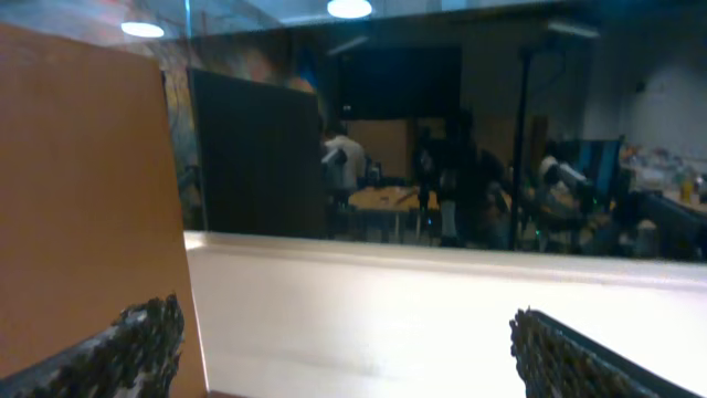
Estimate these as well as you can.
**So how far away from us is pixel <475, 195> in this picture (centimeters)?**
81.2 cm.

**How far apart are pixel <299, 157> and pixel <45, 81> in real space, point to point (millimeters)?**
489 mm.

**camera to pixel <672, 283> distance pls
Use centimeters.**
57.0 cm.

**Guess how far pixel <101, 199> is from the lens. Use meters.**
0.602 m.

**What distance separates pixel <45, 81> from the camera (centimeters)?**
52.3 cm.

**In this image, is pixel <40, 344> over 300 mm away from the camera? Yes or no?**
Yes.

